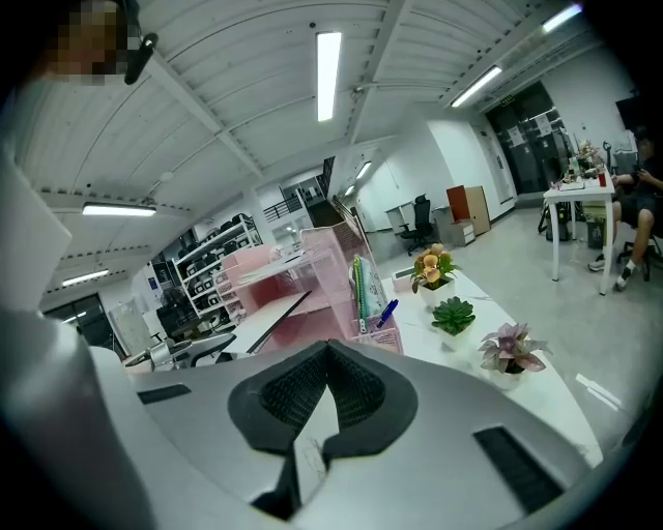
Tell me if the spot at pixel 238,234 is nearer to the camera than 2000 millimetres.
No
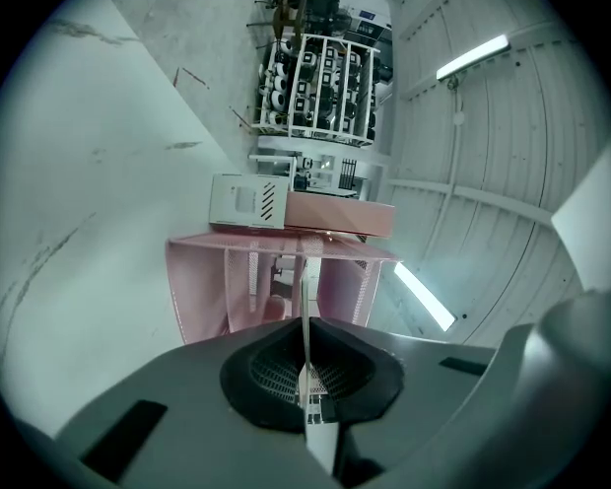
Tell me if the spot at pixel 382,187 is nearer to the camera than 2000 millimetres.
No
